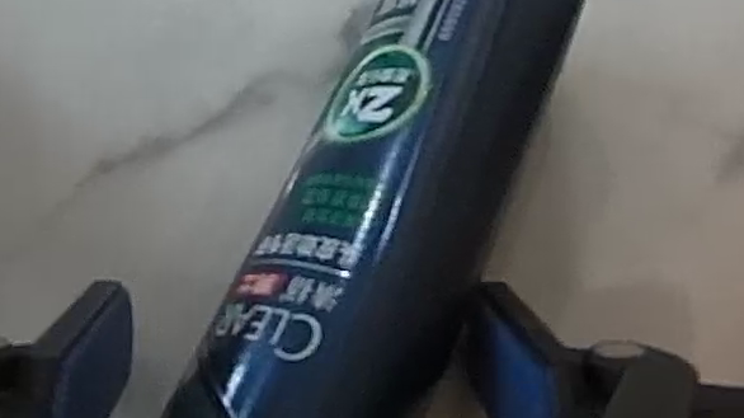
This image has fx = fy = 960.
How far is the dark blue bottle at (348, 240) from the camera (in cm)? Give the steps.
Actual size ≈ 3.3 cm
Opposite edges: (276, 203), (465, 302)
Size in pixels = sqrt((465 - 276)^2 + (302 - 203)^2) = 213 px
Distance from the camera = focal length * actual size / size in pixels = 960 * 3.3 / 213 = 14.9 cm
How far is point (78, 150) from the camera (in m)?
0.186
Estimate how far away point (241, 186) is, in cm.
17.9
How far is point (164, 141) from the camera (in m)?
0.185
